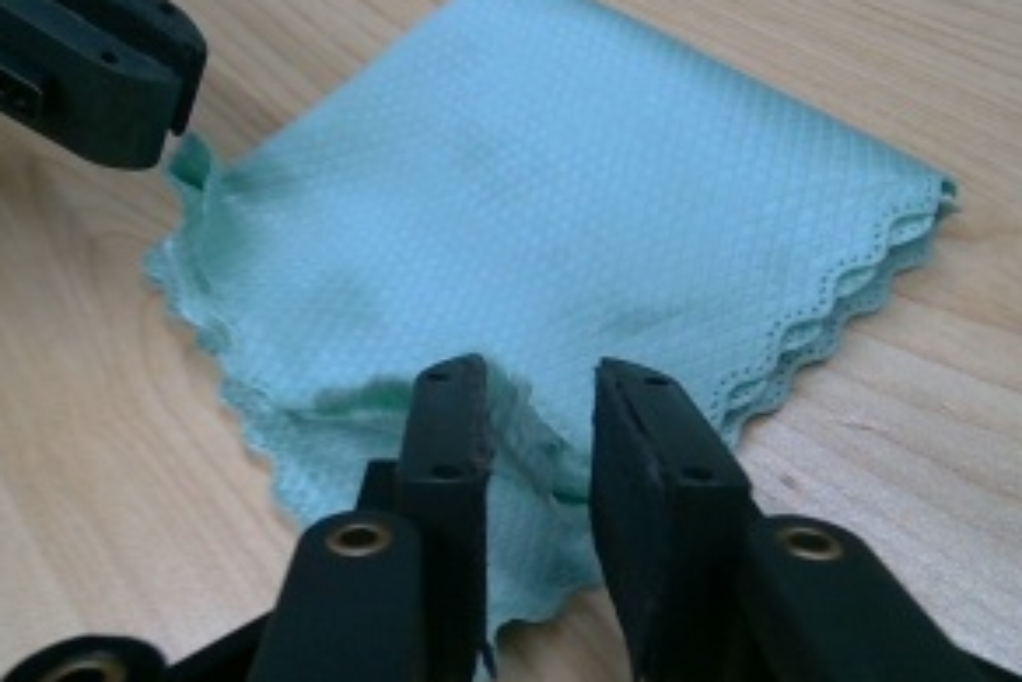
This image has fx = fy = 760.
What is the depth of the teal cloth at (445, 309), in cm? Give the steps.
Real size ~ 12.1 cm
Opposite edges: (277, 472), (706, 59)
Apparent size = sqrt((706 - 277)**2 + (472 - 59)**2) = 595 px
Depth = focal length * real size / apparent size = 760 * 12.1 / 595 = 15.5 cm
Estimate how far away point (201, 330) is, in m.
0.160
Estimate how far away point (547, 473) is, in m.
0.115
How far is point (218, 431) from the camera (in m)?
0.152
